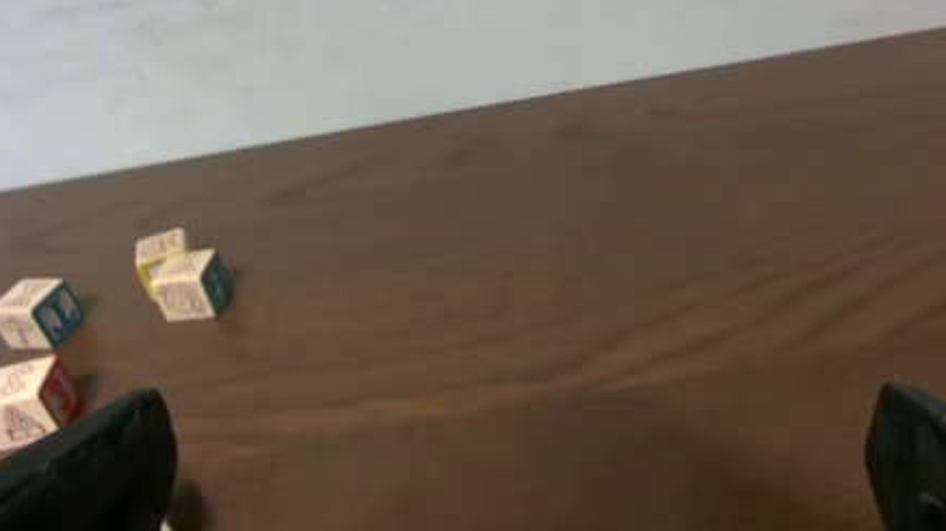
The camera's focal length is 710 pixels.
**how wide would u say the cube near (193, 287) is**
Approx. 4.2 cm

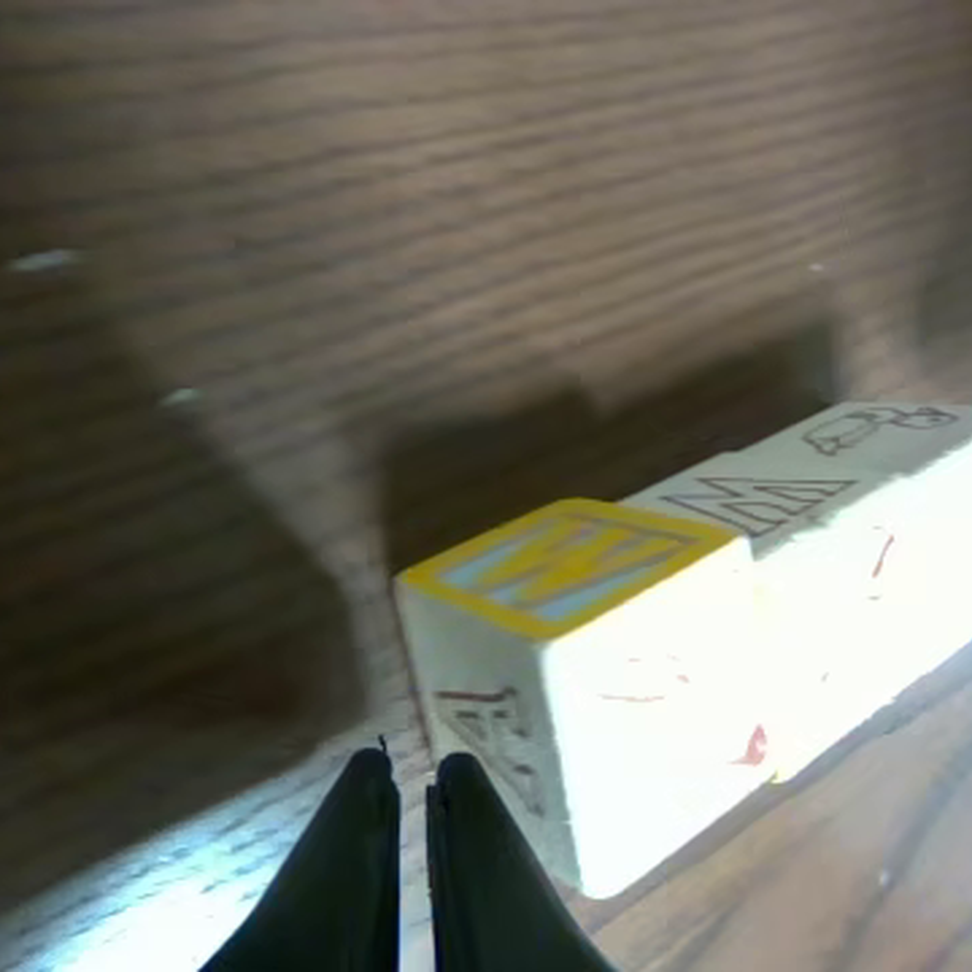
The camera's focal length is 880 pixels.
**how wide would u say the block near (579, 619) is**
Approx. 4.0 cm

